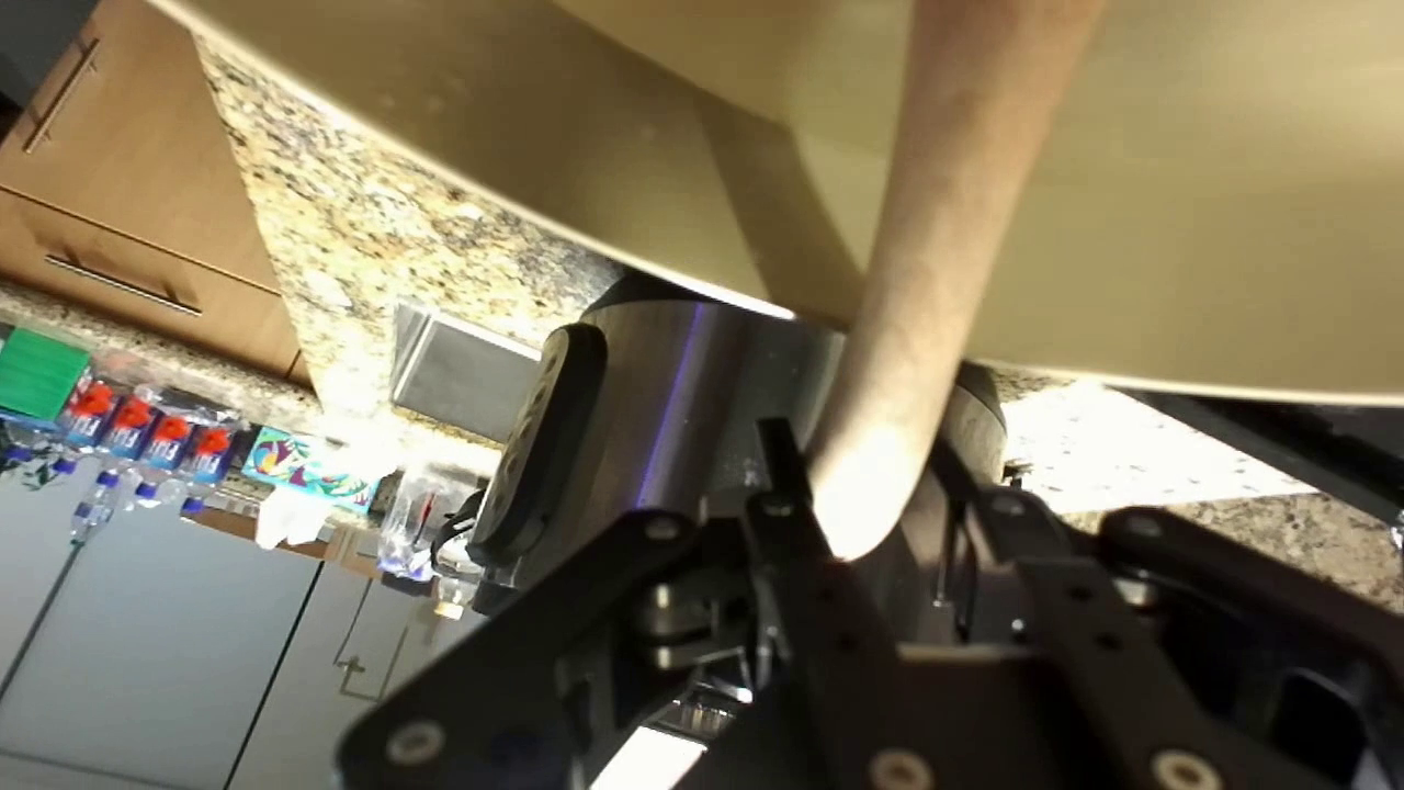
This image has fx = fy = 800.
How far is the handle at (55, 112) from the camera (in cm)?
120.6
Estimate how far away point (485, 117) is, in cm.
13.6
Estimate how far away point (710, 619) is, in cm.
12.0
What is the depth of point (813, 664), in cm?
8.5
